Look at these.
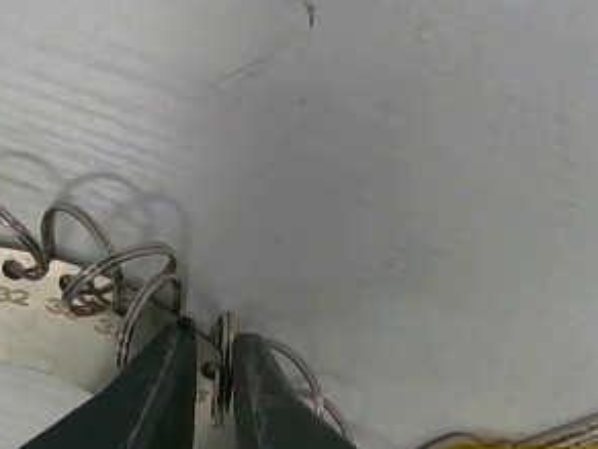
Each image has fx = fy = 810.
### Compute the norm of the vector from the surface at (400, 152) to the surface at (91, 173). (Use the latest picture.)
5.7cm

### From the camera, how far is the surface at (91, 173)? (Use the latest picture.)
14.9cm

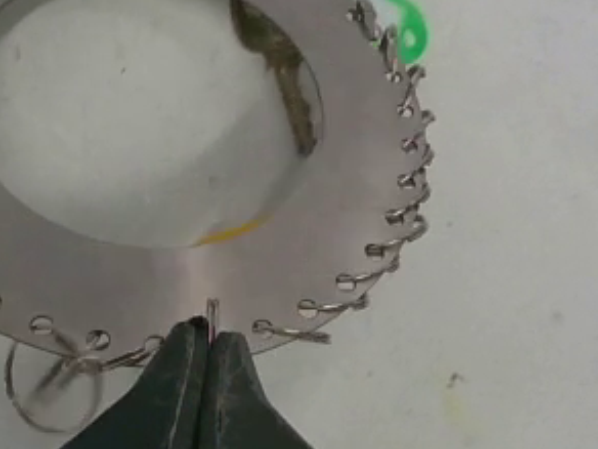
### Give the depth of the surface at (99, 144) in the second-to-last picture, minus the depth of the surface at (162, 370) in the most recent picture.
3.0cm

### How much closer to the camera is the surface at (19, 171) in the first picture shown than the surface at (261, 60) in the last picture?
9.2cm

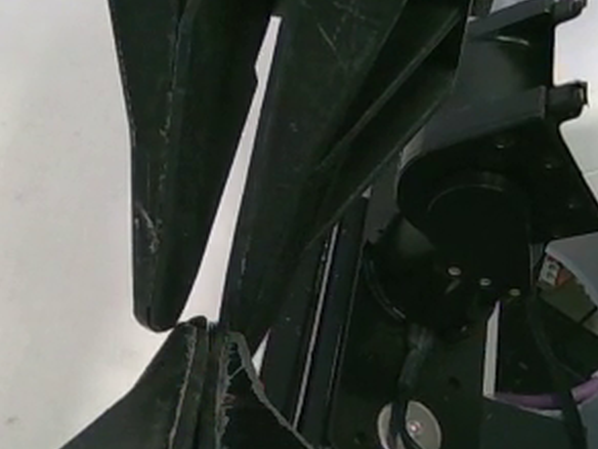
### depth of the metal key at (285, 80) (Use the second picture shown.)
23.9cm

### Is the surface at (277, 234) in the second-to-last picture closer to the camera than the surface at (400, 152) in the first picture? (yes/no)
no

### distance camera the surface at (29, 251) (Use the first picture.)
15.4cm

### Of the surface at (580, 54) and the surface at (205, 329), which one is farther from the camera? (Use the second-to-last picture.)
the surface at (580, 54)

